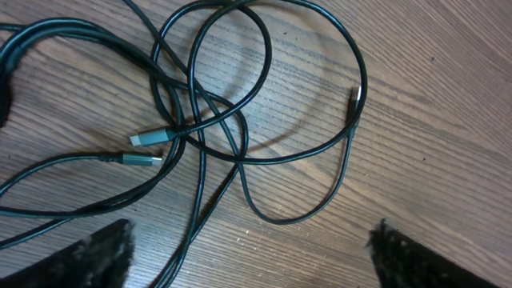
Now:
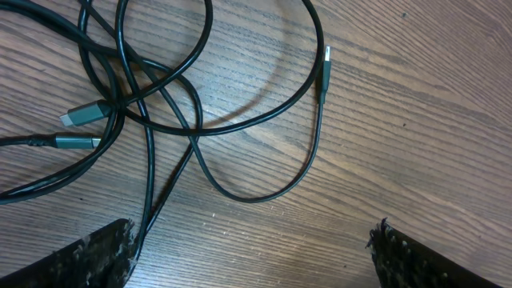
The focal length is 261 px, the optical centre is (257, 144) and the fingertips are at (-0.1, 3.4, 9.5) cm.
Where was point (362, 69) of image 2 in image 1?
[390, 106]
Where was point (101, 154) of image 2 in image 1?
[164, 176]
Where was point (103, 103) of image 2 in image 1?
[170, 129]
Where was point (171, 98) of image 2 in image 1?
[227, 126]
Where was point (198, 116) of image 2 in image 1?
[243, 142]
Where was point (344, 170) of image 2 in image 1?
[366, 198]
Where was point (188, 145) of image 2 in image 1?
[232, 167]
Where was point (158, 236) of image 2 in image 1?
[196, 247]
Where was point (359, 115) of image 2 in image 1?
[384, 148]
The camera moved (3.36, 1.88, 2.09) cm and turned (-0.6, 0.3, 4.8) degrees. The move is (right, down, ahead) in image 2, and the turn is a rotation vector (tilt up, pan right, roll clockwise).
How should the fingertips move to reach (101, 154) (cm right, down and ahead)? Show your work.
Match in image 1: (164, 176)
Lens distortion: small
Without the rotation = (164, 176) rotated by (0.6, -0.3, -4.8) degrees = (165, 181)
Disparity in x = 165 − 101 = 64 px
Pixels from centre = 165 − 257 = -92 px
Depth = (focal length × move right − pixels from centre × move ahead) / disparity = (261 × 3.36 − (-92) × 2.09) / 64 = (876.96 − (-192.28)) / 64 = 1069.24 / 64 = 16.7 cm
Right of the camera = (x − centre x) × depth / focal length = (101 − 257) × 16.7 / 261 = -10.0 cm
Down from the camera = (y − centre y) × depth / focal length = (154 − 144) × 16.7 / 261 = 0.6 cm
Offset = (right, down, depth) − fingertips = (-10.0, 0.6, 16.7) − (-0.1, 3.4, 9.5) = (-9.9, -2.8, 7.2) cm
Would closing now pinch that exact spot? no
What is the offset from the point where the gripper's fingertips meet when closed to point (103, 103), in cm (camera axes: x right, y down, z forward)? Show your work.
Match in image 1: (170, 129)
Lens distortion: small
Without the rotation = (170, 129) rotated by (0.6, -0.3, -4.8) degrees = (167, 134)
Disparity in x = 167 − 103 = 64 px
Pixels from centre = 167 − 257 = -90 px
Depth = (focal length × move right − pixels from centre × move ahead) / disparity = (261 × 3.36 − (-90) × 2.09) / 64 = (876.96 − (-188.1)) / 64 = 1065.06 / 64 = 16.6 cm
Right of the camera = (x − centre x) × depth / focal length = (103 − 257) × 16.6 / 261 = -9.8 cm
Down from the camera = (y − centre y) × depth / focal length = (103 − 144) × 16.6 / 261 = -2.6 cm
Offset = (right, down, depth) − fingertips = (-9.8, -2.6, 16.6) − (-0.1, 3.4, 9.5) = (-9.7, -6.0, 7.1) cm
Would closing now pinch that exact spot? no
